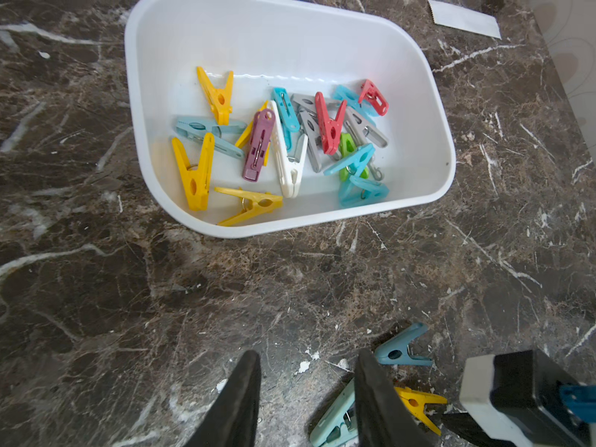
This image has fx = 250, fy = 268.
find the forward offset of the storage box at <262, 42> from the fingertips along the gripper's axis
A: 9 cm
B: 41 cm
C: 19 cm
C
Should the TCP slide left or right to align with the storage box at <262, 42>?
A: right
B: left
B
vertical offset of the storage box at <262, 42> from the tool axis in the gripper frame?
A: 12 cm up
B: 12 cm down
A
